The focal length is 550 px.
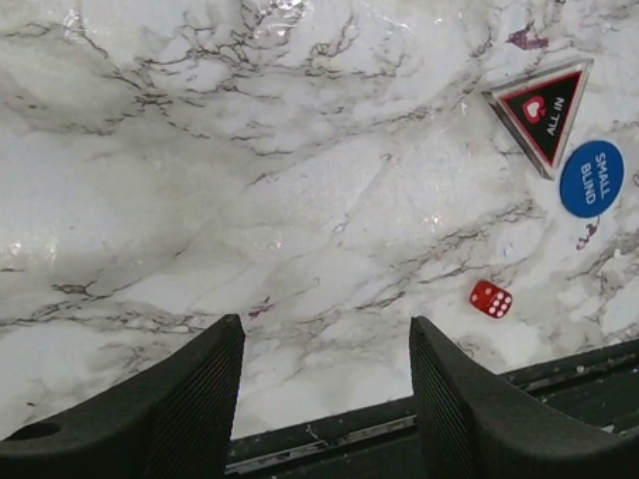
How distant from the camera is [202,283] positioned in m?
0.274

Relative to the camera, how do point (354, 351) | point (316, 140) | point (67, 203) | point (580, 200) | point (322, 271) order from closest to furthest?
point (67, 203)
point (316, 140)
point (322, 271)
point (354, 351)
point (580, 200)

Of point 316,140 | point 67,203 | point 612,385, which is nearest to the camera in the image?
point 67,203

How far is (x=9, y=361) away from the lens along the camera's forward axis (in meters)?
0.254

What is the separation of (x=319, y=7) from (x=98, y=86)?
103mm

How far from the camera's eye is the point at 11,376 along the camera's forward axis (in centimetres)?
25.6

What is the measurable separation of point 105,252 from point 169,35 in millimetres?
99

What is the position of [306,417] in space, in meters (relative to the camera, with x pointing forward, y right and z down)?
(0.318, -0.007, 0.104)

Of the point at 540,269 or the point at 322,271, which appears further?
the point at 540,269

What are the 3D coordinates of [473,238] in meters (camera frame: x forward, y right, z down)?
(0.322, 0.091, 0.000)

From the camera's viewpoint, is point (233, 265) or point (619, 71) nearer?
point (233, 265)

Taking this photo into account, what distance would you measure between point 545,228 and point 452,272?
70 mm

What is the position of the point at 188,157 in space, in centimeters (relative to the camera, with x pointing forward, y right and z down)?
(25.5, -5.9, -3.7)

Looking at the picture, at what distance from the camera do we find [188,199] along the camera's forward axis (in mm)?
261

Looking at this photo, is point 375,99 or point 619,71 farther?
point 619,71

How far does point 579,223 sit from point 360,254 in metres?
0.154

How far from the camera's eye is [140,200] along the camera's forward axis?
0.254m

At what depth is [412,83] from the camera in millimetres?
282

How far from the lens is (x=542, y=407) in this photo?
0.275 ft

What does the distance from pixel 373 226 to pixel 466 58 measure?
0.329 feet

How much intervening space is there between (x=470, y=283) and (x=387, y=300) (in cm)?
5.6

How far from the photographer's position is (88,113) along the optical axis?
237mm

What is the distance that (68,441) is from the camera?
7.0 centimetres
